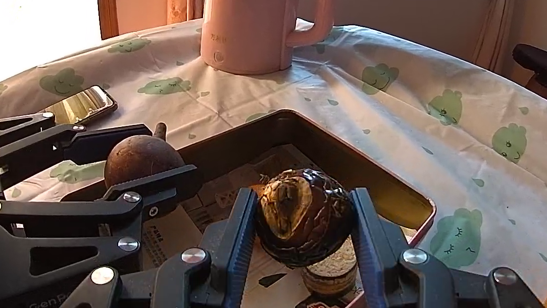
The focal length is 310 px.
Prompt: To make the pink jug as far from the camera as the dark cracked fruit at pixel (303, 215), which way would the pink jug need to move, away from the camera or toward the camera?
Response: toward the camera

Prompt: Is a small cleared corner of the counter enough for the dark cracked fruit at pixel (303, 215) if it's enough for the pink jug?
Response: yes

Prompt: If the dark cracked fruit at pixel (303, 215) and the pink jug were moved into a crowded drawer, which would need the smaller clear patch, the dark cracked fruit at pixel (303, 215) or the pink jug?
Response: the dark cracked fruit

Prompt: Would it be a mistake to say the dark cracked fruit at pixel (303, 215) is farther from the camera than the pink jug?
Response: yes

